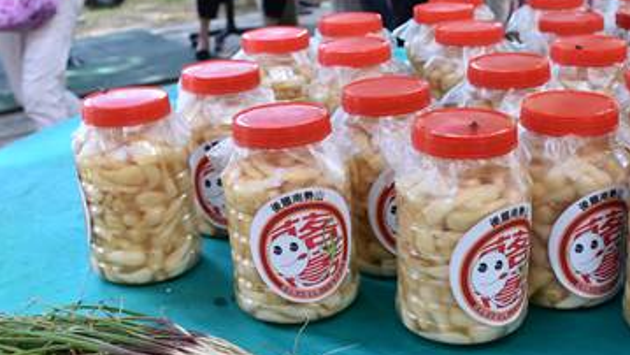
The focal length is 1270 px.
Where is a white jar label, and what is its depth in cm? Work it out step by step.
Position in the image: (493, 266)
Edge pixels: (481, 322), (506, 208)
Apparent size = sqrt((506 - 481)^2 + (322 - 208)^2) = 117 px
True size: about 8.8 cm
Distance = focal length * true size / apparent size = 1270 * 8.8 / 117 = 95.5 cm
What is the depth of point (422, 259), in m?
0.976
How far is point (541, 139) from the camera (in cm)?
100.7
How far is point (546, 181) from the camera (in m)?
0.996
